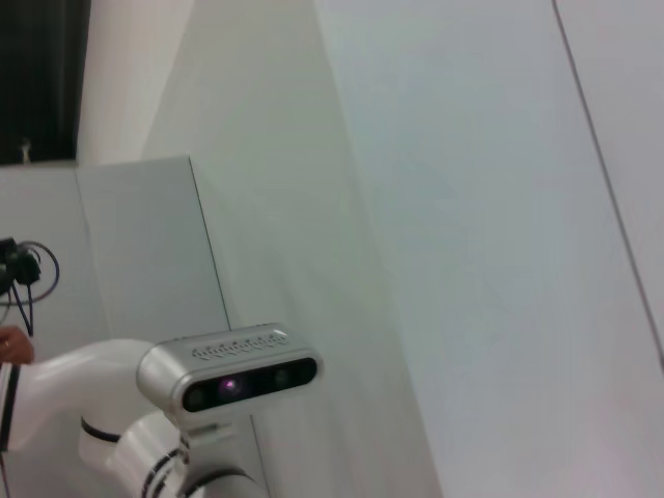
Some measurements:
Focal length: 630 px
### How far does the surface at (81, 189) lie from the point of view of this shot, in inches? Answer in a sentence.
The surface at (81, 189) lies at roughly 59.2 inches from the camera.

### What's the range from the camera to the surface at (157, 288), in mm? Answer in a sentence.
The surface at (157, 288) lies at roughly 1501 millimetres from the camera.

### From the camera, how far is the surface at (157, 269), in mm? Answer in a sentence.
The camera sees the surface at (157, 269) at a depth of 1510 millimetres.

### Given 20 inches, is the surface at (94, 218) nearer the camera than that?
no

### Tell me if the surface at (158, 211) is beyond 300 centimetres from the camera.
no

